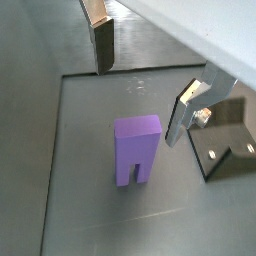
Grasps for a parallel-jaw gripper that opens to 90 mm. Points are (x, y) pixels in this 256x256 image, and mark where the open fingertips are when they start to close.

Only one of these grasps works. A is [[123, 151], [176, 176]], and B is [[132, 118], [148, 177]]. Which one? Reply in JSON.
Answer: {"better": "B", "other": "finger_hits_object"}

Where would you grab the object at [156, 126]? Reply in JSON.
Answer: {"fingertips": [[111, 134], [161, 155]]}

